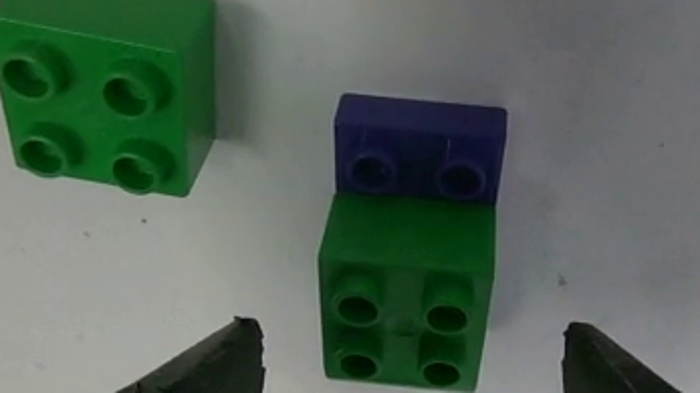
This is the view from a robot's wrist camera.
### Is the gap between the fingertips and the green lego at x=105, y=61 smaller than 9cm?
Yes

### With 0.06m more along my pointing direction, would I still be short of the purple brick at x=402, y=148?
No

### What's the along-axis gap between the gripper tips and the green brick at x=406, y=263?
0.005m

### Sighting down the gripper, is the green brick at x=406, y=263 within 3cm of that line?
Yes

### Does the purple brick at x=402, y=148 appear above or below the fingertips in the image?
Above

